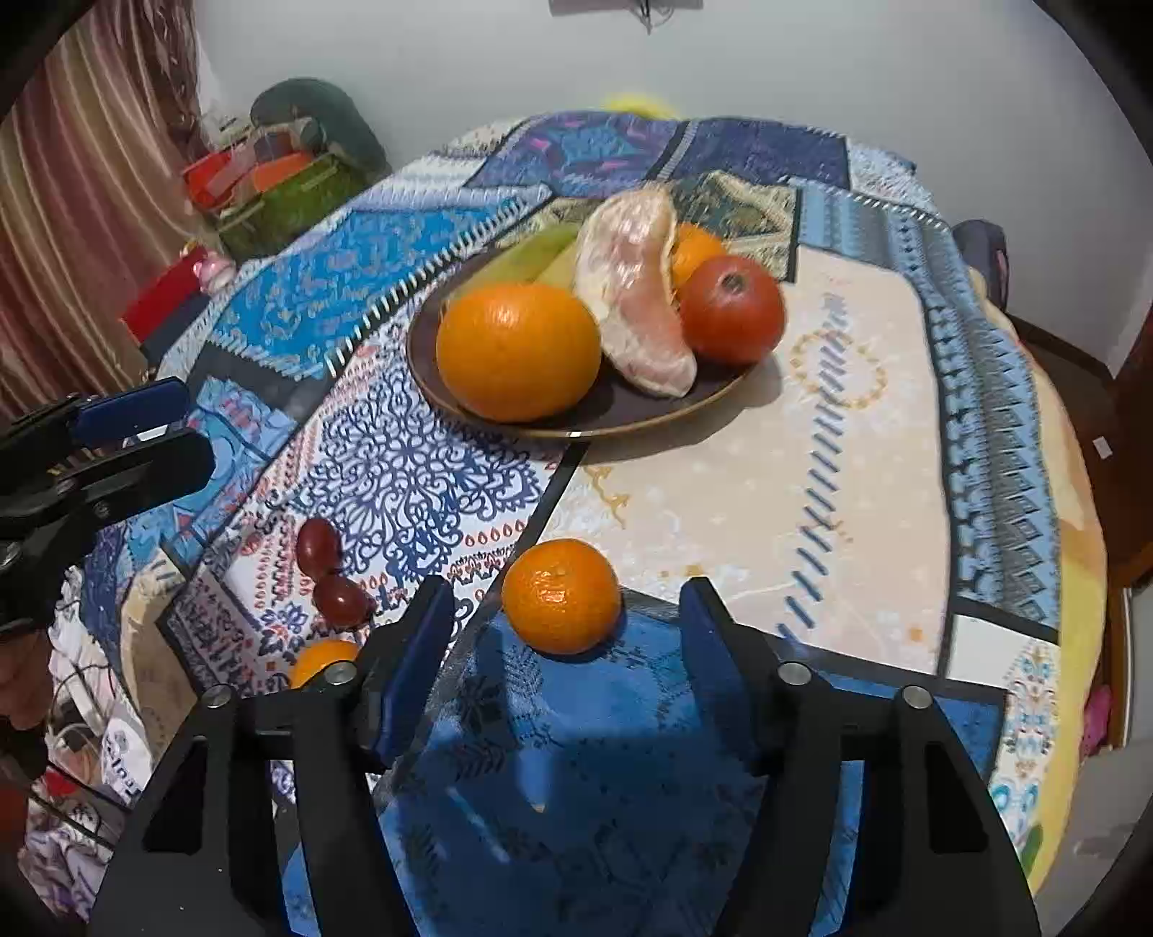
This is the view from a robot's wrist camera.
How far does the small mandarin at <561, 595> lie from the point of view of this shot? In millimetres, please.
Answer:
128 mm.
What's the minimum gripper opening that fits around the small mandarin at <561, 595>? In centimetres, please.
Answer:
3.6 cm.
